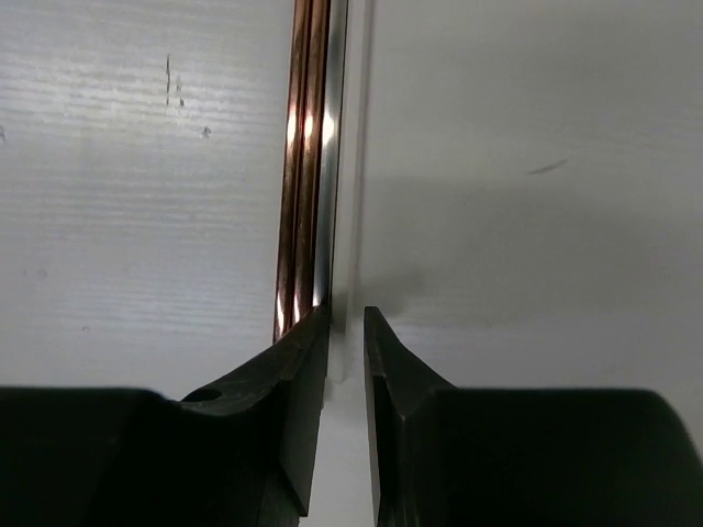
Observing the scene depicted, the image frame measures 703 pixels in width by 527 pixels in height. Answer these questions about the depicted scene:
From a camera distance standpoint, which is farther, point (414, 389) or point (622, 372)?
point (622, 372)

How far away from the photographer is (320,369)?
12.2 centimetres

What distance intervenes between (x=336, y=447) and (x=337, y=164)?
116 millimetres

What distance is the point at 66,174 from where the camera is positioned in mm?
138

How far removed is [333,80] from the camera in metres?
0.13

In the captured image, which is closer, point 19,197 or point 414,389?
point 414,389

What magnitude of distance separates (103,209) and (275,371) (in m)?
0.10

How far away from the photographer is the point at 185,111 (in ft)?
0.43

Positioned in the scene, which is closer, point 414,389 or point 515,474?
point 515,474

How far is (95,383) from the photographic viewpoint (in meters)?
0.17

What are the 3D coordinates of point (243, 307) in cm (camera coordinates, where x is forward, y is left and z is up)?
(15.6, 4.3, -1.7)

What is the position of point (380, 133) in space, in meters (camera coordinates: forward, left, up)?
(0.136, -0.006, 0.040)

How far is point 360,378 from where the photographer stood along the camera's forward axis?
0.549ft

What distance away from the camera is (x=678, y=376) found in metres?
0.17

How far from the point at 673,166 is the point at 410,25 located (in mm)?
99

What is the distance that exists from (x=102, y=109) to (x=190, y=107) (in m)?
0.03

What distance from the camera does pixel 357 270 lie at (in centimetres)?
15.2
